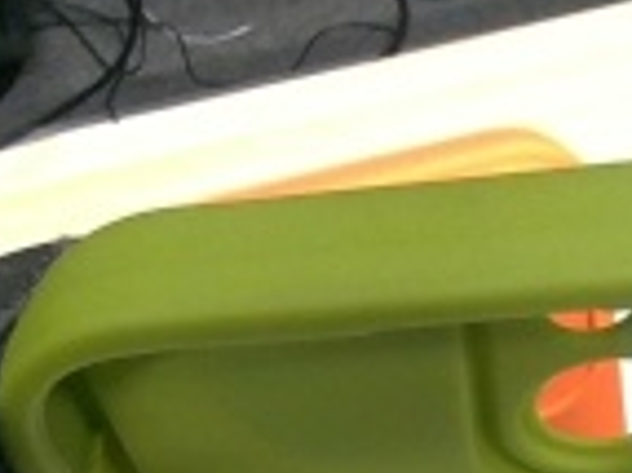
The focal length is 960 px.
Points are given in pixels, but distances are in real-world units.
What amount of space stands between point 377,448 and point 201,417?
0.049 feet

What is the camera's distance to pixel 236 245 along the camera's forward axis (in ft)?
0.23

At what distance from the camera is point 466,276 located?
63 millimetres

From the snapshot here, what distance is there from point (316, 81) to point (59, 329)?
1.058ft

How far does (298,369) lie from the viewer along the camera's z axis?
76mm

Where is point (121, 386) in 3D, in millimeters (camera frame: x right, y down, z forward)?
(-15, 12, 78)

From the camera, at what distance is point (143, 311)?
0.07 metres

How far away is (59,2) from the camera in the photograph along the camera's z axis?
149.1cm

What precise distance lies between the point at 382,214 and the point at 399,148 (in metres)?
0.29

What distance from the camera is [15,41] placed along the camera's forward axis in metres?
1.36

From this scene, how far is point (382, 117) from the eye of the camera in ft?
1.21

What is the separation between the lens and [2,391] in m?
0.07

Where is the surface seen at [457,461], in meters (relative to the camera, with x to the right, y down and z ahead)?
(0.012, 0.019, 0.081)

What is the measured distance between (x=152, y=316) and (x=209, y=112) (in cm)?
31.9

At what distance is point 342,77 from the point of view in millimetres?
383

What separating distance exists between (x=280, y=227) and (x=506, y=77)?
0.32 meters

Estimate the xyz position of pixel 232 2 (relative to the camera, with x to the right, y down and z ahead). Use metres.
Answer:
(-0.123, -0.352, 1.457)

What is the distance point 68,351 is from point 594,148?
0.31 m
